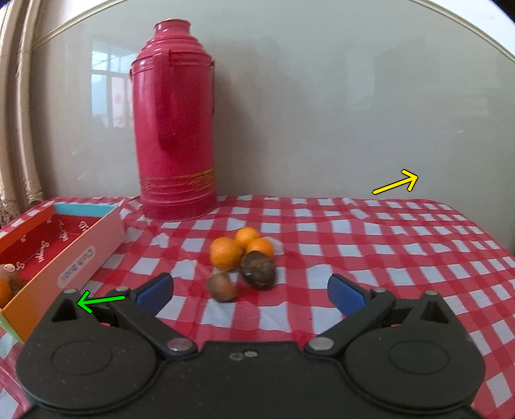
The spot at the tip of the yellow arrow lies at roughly 46.6 cm from the camera.
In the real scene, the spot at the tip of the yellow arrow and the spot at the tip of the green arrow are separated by 61.7 cm, point to point.
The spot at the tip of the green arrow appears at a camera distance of 6.8 cm.
